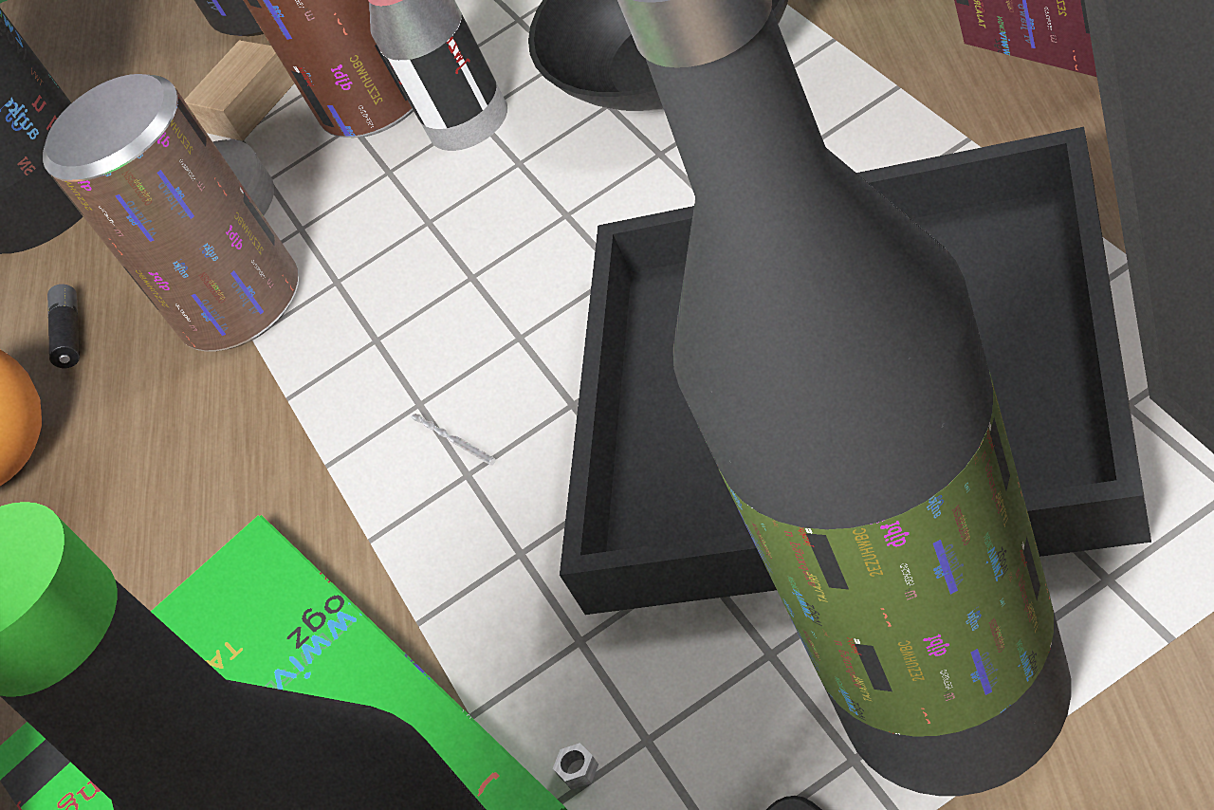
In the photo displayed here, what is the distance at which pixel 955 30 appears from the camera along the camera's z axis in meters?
0.764

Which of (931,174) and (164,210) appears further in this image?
(164,210)

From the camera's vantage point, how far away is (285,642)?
2.143 feet

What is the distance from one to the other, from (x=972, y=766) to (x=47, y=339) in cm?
54.0

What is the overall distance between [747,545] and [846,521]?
166 millimetres

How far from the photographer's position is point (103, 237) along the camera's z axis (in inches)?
29.35

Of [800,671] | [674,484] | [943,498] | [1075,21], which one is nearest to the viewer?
[943,498]

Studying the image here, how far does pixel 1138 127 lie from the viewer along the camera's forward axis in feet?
1.268

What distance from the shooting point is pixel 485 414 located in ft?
2.330

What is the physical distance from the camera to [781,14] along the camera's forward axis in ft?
2.506

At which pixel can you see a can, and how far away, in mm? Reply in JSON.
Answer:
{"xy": [172, 211], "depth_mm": 731}

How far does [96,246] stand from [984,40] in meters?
0.469

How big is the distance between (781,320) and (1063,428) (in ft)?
0.824

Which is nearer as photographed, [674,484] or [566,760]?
[566,760]

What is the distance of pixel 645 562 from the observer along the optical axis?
0.596 meters

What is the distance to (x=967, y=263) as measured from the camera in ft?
2.188

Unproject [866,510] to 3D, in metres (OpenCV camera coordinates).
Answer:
(0.065, 0.026, 0.418)

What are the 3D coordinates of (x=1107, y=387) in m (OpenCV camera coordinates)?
(0.172, -0.006, 0.576)
